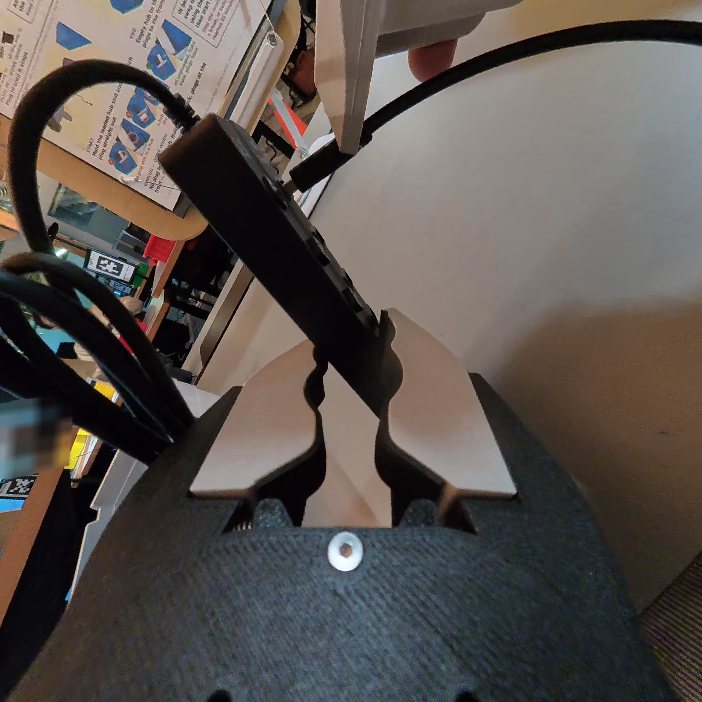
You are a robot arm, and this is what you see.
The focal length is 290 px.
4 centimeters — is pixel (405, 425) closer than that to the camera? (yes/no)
no
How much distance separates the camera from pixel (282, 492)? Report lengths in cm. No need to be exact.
7
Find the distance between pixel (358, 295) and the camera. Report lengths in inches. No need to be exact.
5
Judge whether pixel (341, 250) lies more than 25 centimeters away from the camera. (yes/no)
yes
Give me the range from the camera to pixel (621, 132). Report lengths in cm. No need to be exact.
16
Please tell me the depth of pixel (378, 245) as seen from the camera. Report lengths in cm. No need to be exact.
30
